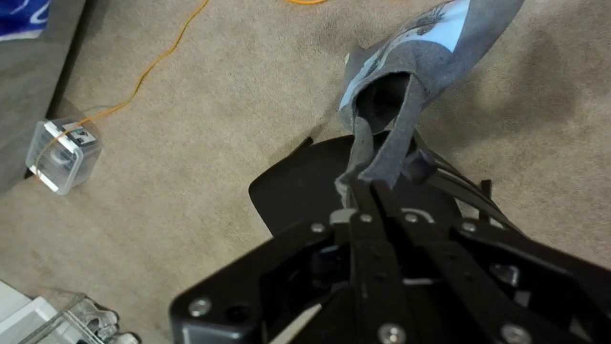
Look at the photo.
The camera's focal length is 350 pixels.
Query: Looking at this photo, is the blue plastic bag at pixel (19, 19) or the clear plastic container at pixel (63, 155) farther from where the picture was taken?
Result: clear plastic container
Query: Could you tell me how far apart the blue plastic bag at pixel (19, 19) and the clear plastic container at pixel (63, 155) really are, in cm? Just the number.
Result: 85.4
